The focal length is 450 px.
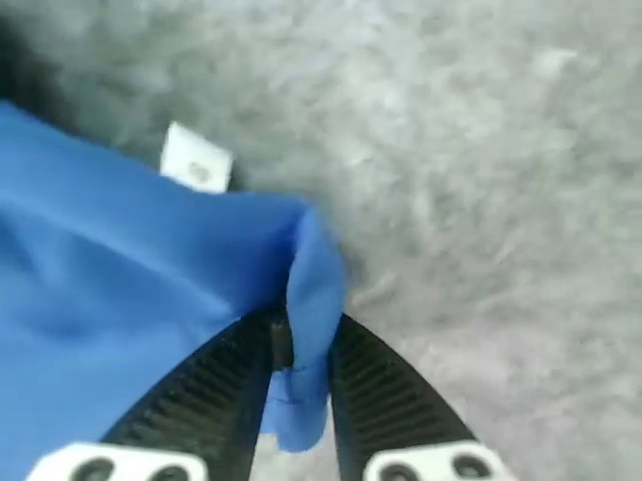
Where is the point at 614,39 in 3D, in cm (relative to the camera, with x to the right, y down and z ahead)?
(5.0, -3.5, 7.9)

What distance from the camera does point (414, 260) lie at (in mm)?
111

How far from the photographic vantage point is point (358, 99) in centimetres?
8.9

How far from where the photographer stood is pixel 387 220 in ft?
0.35

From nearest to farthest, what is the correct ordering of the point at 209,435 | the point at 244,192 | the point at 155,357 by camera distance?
the point at 209,435 → the point at 244,192 → the point at 155,357

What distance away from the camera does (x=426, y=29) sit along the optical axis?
8.1 cm

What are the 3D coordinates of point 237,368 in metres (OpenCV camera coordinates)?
(-0.021, 0.029, 0.102)

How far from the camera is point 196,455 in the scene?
0.256 feet

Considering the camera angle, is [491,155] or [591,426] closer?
[491,155]

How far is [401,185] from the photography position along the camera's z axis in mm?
100

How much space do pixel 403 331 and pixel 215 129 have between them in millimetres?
73

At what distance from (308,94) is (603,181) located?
0.209 ft

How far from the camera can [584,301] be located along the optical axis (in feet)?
0.37

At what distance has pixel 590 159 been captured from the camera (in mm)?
92

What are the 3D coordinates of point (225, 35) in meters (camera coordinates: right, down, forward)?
(-0.020, -0.038, 0.085)

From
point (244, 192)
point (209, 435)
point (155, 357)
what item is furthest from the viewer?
point (155, 357)

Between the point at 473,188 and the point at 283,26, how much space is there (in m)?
0.05

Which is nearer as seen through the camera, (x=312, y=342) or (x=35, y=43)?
(x=35, y=43)

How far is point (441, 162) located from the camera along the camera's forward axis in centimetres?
9.6

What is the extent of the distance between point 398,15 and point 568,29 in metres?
0.03

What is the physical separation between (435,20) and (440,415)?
74 millimetres

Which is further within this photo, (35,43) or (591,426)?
(591,426)

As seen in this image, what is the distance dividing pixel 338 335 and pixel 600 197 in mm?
68
